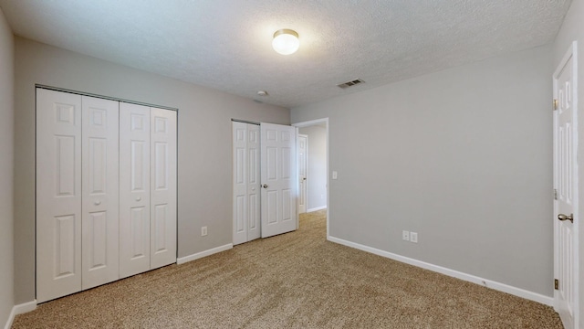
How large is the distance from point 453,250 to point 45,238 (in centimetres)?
417

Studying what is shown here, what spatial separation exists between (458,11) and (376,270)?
2.64 metres

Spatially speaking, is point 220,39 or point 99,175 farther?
point 99,175

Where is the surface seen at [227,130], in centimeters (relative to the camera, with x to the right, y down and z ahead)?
(-98, -52, 359)

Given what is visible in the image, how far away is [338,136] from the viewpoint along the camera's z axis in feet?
12.5

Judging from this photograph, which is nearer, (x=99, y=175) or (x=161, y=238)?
(x=99, y=175)

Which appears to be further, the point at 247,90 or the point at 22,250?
the point at 247,90

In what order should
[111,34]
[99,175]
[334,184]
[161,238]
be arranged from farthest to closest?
[334,184]
[161,238]
[99,175]
[111,34]

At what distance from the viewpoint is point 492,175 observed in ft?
7.93

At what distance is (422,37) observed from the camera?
205cm

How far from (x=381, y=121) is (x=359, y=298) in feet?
7.36

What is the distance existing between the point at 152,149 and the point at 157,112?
0.46m

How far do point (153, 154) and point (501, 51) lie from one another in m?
3.90

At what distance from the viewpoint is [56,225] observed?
2.25m

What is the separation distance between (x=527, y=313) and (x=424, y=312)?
86cm

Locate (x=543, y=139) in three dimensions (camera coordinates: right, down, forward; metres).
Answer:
(2.31, -0.23, 2.16)

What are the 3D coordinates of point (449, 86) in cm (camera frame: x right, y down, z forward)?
(180, -89, 270)

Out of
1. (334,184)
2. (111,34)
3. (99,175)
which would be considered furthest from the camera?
(334,184)

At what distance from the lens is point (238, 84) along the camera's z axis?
3199 mm

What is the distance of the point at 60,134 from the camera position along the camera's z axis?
2.26m

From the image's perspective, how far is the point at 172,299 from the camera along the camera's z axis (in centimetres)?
226

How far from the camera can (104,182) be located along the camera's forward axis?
2.52 m

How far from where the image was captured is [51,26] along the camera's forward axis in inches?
75.0
